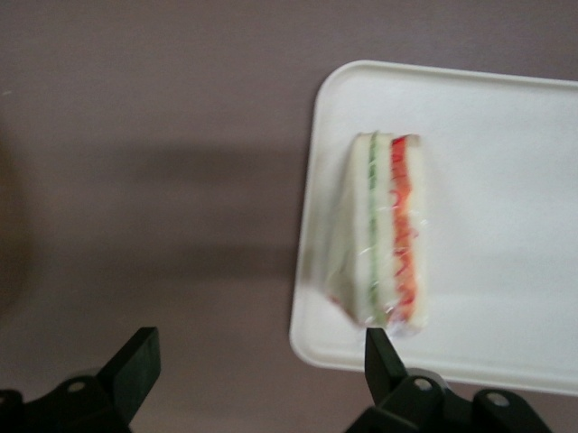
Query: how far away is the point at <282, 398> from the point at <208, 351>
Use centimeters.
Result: Roughly 9 centimeters.
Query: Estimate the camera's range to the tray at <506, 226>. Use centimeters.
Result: 29 centimeters or so.
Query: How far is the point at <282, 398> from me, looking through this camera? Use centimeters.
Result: Maybe 36 centimeters.
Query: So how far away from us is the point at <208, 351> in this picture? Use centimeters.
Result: 35 centimeters or so.
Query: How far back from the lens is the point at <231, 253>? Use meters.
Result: That's 0.31 meters.
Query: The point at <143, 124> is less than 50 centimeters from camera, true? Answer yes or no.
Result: Yes
